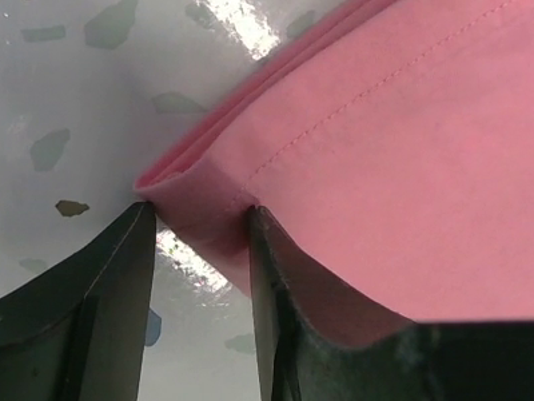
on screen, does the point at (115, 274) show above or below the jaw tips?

Below.

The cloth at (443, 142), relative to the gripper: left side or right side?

Right.

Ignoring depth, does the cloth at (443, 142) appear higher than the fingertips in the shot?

Yes.

